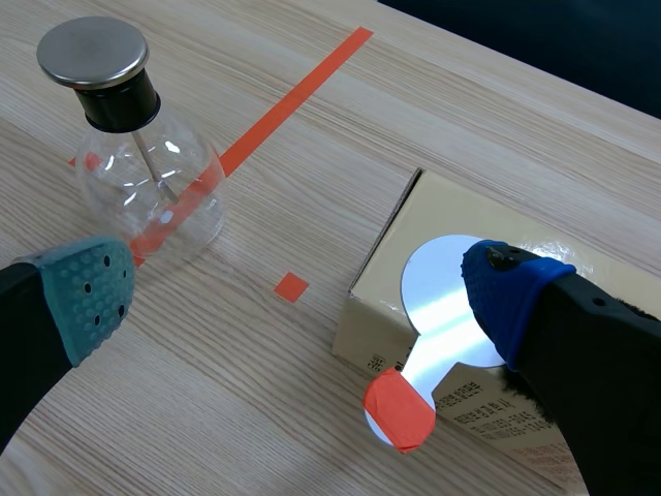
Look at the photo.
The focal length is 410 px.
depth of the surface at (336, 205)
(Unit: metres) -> About 0.341 m from the camera.
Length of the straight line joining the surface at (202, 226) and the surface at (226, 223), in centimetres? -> Looks like 3.5 cm.
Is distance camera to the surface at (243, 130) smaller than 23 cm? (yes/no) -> no
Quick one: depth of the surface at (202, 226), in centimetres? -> Looks like 29.2 cm.
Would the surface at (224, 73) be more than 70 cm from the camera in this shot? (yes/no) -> no
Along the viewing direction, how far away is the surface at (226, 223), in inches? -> Maybe 12.8 in.
